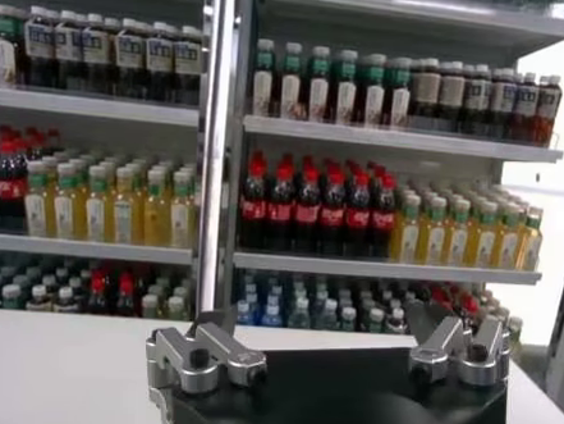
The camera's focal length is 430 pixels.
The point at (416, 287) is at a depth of 135.2 centimeters.
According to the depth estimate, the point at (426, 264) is 115.8 centimeters from the camera.
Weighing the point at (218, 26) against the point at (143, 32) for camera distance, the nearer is the point at (218, 26).
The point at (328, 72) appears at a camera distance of 111.0 centimeters.
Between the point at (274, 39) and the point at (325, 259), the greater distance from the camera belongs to the point at (274, 39).
